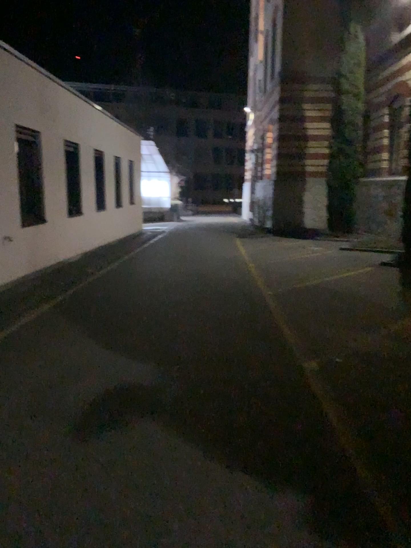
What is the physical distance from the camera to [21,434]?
304cm

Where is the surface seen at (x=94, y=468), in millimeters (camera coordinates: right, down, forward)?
(-630, 1146, 2613)

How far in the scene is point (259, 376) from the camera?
4004mm

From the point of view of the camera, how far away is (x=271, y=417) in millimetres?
3240

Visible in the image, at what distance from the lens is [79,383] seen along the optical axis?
3893 mm

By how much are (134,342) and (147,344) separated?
165mm

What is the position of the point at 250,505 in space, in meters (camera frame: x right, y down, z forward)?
(0.23, 1.19, 2.29)

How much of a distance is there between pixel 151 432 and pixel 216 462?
0.55m

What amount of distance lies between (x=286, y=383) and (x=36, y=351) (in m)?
2.64

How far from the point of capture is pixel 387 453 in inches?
108

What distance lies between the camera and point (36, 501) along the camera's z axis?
2.33m

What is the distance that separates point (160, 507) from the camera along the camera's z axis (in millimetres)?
2271

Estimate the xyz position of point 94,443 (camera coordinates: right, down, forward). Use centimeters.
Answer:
(-70, 111, 289)

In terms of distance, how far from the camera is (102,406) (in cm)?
343

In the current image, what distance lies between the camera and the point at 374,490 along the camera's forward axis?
7.90ft

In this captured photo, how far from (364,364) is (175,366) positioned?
1.76 meters
